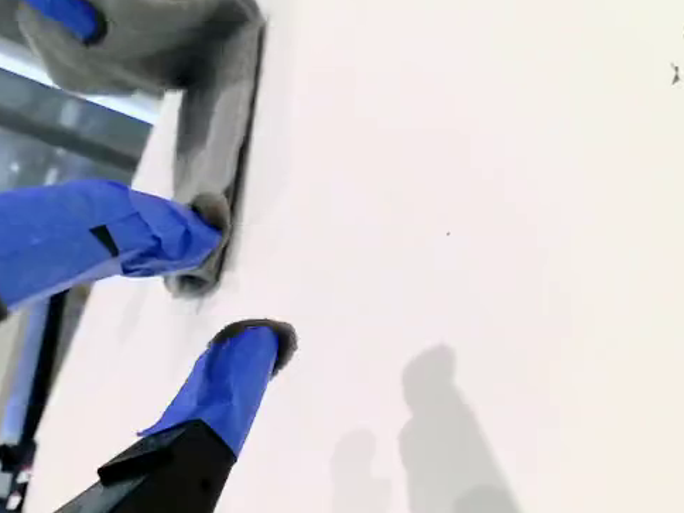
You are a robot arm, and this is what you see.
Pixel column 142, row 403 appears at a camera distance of 38.1 centimeters.
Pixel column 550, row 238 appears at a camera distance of 13.0 centimeters.
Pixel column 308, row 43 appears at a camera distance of 29.8 centimeters.
